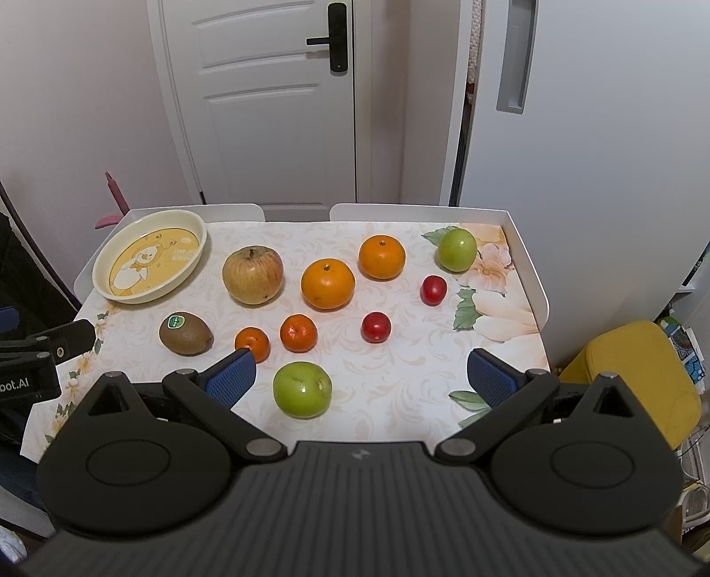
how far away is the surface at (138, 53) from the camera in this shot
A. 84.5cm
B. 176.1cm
A

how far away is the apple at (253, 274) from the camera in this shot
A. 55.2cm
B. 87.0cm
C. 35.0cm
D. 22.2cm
C

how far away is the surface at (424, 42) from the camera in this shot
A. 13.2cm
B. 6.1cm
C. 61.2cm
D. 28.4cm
C

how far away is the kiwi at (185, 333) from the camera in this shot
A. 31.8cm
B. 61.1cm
A

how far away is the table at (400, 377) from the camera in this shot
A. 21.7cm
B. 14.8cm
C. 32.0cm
C

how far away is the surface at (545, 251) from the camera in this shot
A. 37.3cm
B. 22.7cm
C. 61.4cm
C

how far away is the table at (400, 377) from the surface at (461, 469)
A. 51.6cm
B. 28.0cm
B

